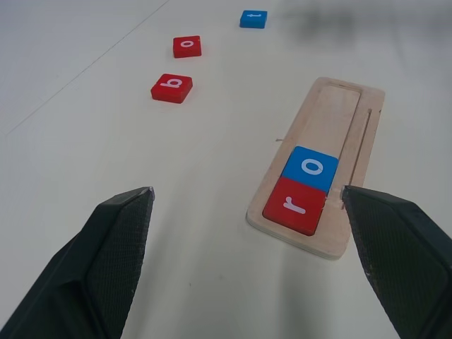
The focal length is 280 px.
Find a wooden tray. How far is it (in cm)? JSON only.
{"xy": [335, 123], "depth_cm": 21.1}
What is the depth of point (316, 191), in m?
0.160
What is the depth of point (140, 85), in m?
0.256
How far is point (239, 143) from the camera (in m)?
0.205
